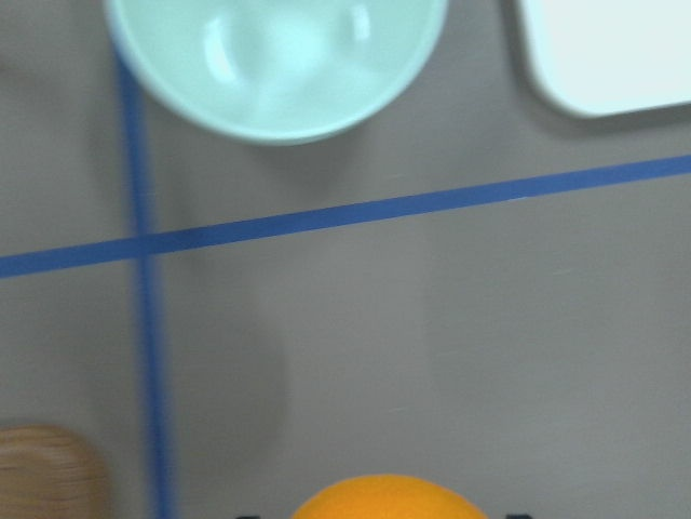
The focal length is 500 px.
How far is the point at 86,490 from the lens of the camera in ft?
0.737

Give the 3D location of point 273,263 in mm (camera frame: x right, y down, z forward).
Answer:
(-35, 1, 246)

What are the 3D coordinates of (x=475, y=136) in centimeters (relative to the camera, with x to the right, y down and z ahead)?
(6.8, -6.5, 26.0)

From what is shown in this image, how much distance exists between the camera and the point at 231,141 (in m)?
0.248

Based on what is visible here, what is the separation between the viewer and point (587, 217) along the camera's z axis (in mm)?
261

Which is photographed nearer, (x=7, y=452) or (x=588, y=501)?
(x=7, y=452)

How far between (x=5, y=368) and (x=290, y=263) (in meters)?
0.137

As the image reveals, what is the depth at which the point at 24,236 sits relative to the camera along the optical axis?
0.754 ft

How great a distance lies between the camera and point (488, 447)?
0.253 meters

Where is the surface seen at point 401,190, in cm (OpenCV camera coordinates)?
(2.8, -3.6, 25.4)

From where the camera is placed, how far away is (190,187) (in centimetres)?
24.4

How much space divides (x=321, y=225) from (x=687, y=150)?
20.6 cm

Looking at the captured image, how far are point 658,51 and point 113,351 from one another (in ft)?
1.066

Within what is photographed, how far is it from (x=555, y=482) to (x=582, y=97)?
202 millimetres

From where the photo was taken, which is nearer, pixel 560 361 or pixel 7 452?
pixel 7 452

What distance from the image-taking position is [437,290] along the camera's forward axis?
0.834 feet

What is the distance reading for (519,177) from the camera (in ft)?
0.855

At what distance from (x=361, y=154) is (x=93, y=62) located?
0.137 meters

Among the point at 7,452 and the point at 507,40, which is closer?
the point at 7,452

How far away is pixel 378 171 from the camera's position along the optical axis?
0.252m

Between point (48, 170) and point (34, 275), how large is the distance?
49 mm
